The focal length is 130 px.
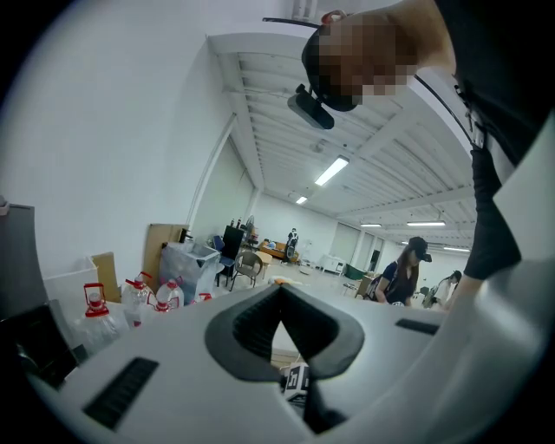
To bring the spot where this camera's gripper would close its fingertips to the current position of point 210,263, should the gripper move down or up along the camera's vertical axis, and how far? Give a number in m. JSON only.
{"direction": "down", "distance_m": 0.403}

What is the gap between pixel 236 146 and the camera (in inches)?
91.04

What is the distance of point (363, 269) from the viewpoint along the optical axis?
5511mm

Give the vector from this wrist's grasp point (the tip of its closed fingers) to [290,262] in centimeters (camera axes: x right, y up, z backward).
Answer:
(49.8, -168.3, -519.5)

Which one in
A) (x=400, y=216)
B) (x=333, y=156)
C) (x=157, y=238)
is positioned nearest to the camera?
(x=157, y=238)

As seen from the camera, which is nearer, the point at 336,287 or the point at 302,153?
the point at 302,153

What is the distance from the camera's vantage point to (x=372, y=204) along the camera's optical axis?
342.1 centimetres

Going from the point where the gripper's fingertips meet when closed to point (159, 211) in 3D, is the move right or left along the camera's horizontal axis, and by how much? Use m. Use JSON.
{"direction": "left", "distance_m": 1.112}

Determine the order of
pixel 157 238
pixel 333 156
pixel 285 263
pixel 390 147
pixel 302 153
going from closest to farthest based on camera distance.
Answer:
pixel 157 238 < pixel 390 147 < pixel 333 156 < pixel 302 153 < pixel 285 263

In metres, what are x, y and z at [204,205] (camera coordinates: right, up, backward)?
(-1.234, 0.245, -1.999)

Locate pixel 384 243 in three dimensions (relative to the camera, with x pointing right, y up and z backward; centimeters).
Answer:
(531.2, -113.5, -551.1)

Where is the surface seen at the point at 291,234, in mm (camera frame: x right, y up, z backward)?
(502, -536, -5014)

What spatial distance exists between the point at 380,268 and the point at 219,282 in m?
7.200

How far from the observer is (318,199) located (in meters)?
4.759

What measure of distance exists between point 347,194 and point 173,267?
4.062 m

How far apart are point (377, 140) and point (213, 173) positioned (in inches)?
94.81

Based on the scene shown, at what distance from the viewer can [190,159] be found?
1162 mm

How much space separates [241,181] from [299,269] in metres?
3.685

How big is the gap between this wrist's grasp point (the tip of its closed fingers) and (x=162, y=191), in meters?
1.378

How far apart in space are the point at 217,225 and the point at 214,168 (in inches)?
50.88

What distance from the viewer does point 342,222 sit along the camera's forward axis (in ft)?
18.461

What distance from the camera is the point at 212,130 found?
1286 millimetres

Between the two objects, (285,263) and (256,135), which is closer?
(256,135)

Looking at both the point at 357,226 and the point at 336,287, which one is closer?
the point at 336,287

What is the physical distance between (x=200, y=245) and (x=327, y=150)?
8.044ft

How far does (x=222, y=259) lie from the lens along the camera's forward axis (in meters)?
2.297

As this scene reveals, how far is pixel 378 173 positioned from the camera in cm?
203.1
